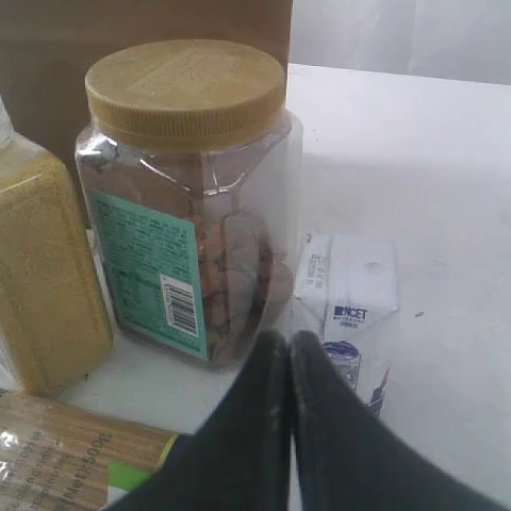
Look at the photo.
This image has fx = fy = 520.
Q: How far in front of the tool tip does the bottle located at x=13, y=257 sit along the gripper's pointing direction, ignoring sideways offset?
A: 4.6 inches
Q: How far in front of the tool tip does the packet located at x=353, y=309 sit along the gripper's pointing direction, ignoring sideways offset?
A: 3.9 inches
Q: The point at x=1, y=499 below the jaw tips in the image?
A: Yes
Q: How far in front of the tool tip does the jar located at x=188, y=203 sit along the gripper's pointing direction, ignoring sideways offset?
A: 5.2 inches
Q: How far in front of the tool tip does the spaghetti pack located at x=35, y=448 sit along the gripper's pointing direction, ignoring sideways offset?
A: 3.7 inches
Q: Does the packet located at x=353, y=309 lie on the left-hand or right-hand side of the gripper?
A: Right
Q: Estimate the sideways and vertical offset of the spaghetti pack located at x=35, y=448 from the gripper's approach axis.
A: Left: 4.4 inches; down: 4.2 inches
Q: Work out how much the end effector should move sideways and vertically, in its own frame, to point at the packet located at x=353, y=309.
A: Right: 1.3 inches; down: 1.4 inches
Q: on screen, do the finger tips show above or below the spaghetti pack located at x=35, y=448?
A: Above
